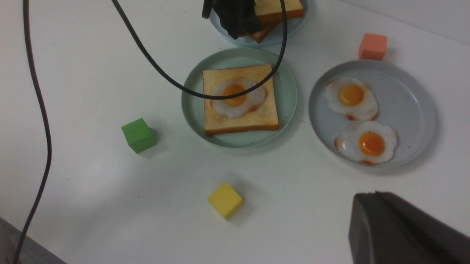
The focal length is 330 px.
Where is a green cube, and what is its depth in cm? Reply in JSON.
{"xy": [141, 139], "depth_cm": 49.7}
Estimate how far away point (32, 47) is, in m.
0.631
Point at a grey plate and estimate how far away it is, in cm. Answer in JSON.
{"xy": [407, 113], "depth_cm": 52.3}
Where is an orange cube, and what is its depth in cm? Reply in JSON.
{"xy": [372, 48], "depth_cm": 53.7}
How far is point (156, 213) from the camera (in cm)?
48.6
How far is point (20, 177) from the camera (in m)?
0.525
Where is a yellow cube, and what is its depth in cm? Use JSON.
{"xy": [224, 199], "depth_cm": 45.0}
